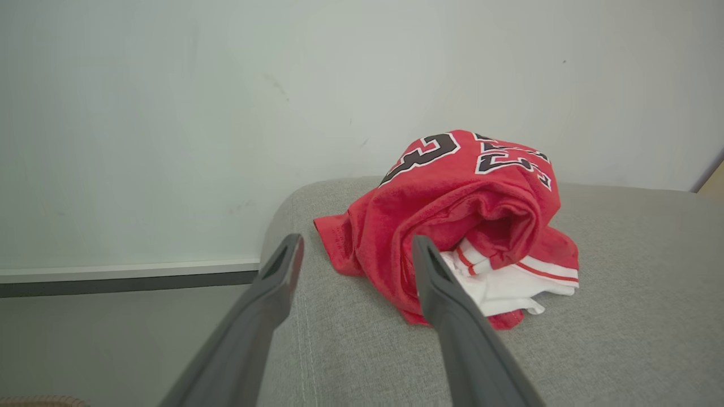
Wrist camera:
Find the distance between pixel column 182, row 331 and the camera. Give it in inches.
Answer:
About 20.1 inches.
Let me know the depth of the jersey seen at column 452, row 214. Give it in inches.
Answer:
I'd say 6.8 inches.
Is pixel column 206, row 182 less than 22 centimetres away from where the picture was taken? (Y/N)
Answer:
N
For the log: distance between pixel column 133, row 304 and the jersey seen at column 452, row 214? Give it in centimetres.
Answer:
Around 64.2 centimetres, point to point.
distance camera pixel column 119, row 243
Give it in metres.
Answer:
Somewhere near 0.496 metres.
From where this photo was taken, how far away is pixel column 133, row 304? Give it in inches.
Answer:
21.0 inches.
